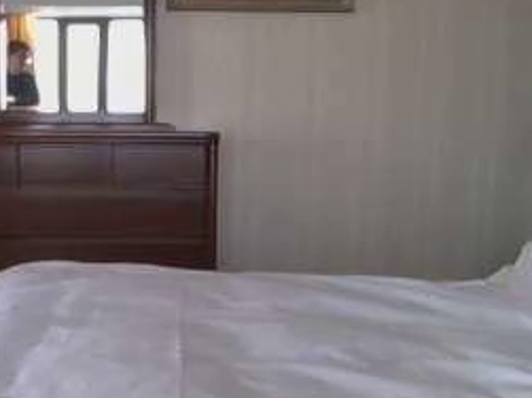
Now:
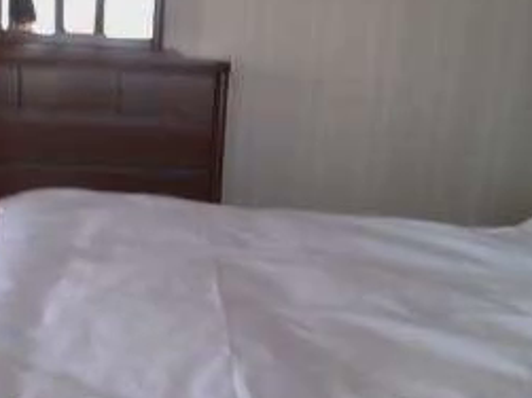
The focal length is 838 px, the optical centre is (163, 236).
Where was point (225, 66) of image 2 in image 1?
[214, 137]
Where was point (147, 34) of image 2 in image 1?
[141, 110]
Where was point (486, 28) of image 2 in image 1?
[467, 90]
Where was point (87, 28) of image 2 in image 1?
[89, 105]
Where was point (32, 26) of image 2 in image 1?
[33, 106]
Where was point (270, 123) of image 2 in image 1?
[263, 190]
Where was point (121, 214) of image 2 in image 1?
[101, 282]
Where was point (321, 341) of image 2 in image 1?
[269, 391]
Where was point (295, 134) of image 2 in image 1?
[288, 199]
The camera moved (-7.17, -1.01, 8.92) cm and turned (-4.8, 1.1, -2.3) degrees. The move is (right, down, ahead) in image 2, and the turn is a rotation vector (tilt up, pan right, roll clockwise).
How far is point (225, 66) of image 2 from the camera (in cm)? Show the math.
Match in image 1: (214, 137)
Lens distortion: small
Corrected for the turn = (214, 137) rotated by (4.8, -1.1, 2.3) degrees = (204, 67)
Disparity in x = 204 - 225 = -21 px
Pixels from centre = 204 - 163 = 41 px
Depth = (focal length * move right - pixels from centre * move ahead) / disparity = (838 * (-7.17) - 41 * 8.92) / (-21) = (-6008.46 - 365.72) / (-21) = -6374.18 / (-21) = 303.5 cm
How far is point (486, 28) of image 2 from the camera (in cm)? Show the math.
Match in image 1: (467, 90)
Lens distortion: small
Corrected for the turn = (467, 90) rotated by (4.8, -1.1, 2.3) degrees = (461, 30)
Disparity in x = 461 - 486 = -25 px
Pixels from centre = 461 - 163 = 298 px
Depth = (focal length * move right - pixels from centre * move ahead) / disparity = (838 * (-7.17) - 298 * 8.92) / (-25) = (-6008.46 - 2658.16) / (-25) = -8666.62 / (-25) = 346.7 cm
